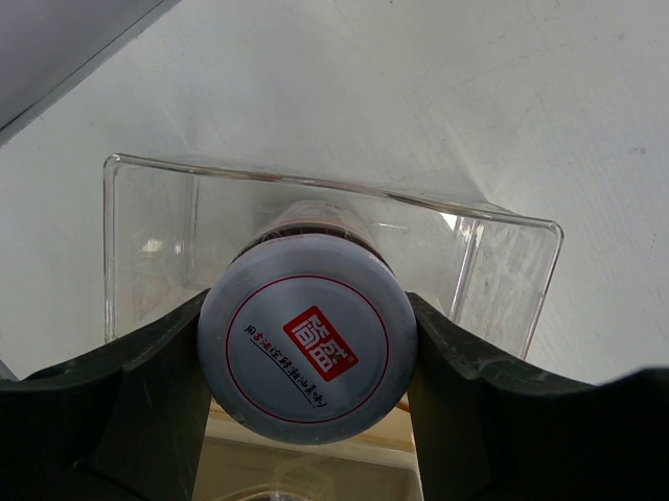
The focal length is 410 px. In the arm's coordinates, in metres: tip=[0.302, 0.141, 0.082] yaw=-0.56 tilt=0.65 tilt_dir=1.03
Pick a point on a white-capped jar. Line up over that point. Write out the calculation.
White-capped jar: at (307, 339)
Where the gripper would land: (311, 300)
Gap right in the image ≈ 0.002 m
Gap up in the image ≈ 0.007 m, after correcting for the viewing angle (in raw pixels, the point is below the landing spot)
Image right, in the arm's axes = (cos(yaw), sin(yaw)) = (cos(-0.56), sin(-0.56)) = (0.847, -0.531)
Image up, in the arm's axes = (-sin(yaw), cos(yaw)) = (0.531, 0.847)
Move = gap right × image right + gap up × image up = 0.002 × (0.847, -0.531) + 0.007 × (0.531, 0.847) = (0.005, 0.005) m
New position = tip + move = (0.302, 0.141) + (0.005, 0.005) = (0.307, 0.146) m
Length of the move = √(0.005² + 0.005²) = 0.007 m
Lined up before moving (within 0.02 m)? 0.007 < 0.02, so yes
